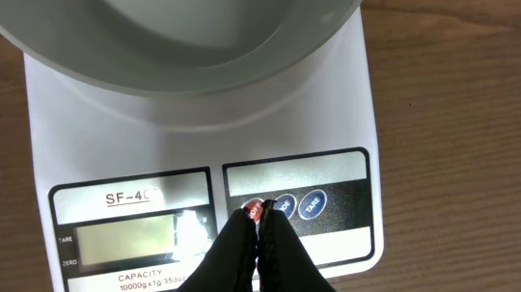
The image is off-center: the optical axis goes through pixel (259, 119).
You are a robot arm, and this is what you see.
From the gripper camera's point of view, where exactly is the display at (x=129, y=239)? Please answer with x, y, z in meters using the axes x right, y down, z forward.
Answer:
(-0.057, 0.053, 0.137)
